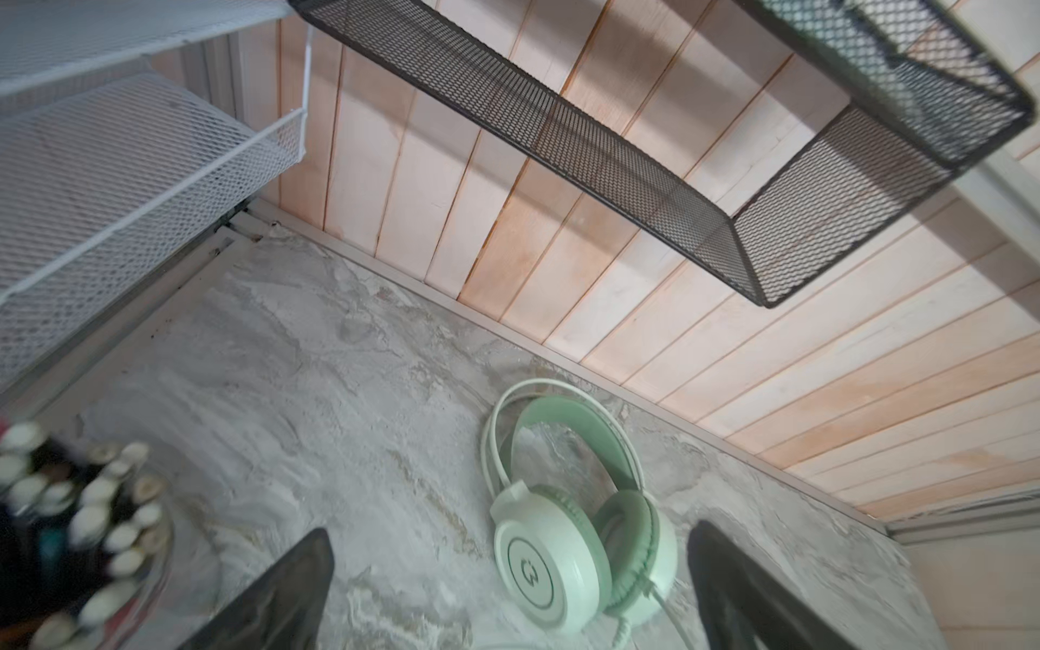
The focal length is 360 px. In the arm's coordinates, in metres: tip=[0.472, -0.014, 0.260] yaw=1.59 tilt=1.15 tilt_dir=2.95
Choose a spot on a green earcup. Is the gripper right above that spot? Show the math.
Green earcup: at (626, 508)
Going straight down, the gripper lands at: (367, 602)
Gap right in the image ≈ 0.211 m
Gap up in the image ≈ 0.067 m
Image right, in the arm's axes = (cos(yaw), sin(yaw)) = (cos(1.59), sin(1.59)) = (-0.019, 1.000)
Image up, in the arm's axes = (-sin(yaw), cos(yaw)) = (-1.000, -0.019)
Move = gap right × image right + gap up × image up = 0.211 × (-0.019, 1.000) + 0.067 × (-1.000, -0.019) = (-0.071, 0.210) m
Target = tip + move = (0.472, -0.014) + (-0.071, 0.210) = (0.401, 0.196) m
Distance to move = √((-0.071)² + 0.210²) = 0.222 m
Lined up (within 0.02 m)? 0.222 ≥ 0.02, so no
